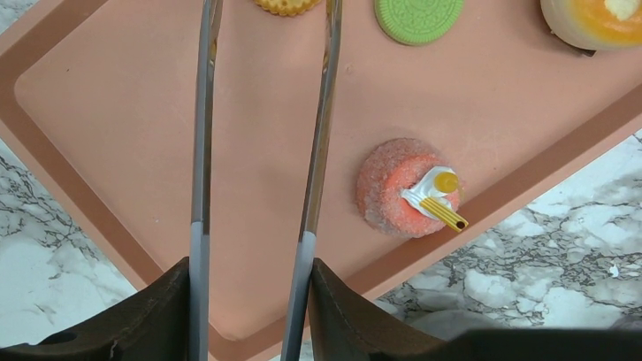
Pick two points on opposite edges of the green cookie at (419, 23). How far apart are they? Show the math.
True size ≈ 3.9 cm
Endpoints: (378, 23), (454, 23)
Size in the image = 454 - 378 = 76 px
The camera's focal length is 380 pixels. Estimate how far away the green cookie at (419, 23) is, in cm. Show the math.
Depth = focal length · true size / size in the image = 380 · 3.9 / 76 = 19.5 cm
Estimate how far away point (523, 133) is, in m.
0.218
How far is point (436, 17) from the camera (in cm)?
19.7
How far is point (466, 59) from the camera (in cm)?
20.8
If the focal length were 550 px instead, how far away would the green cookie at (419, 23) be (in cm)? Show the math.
Depth = focal length · true size / size in the image = 550 · 3.9 / 76 = 28.2 cm
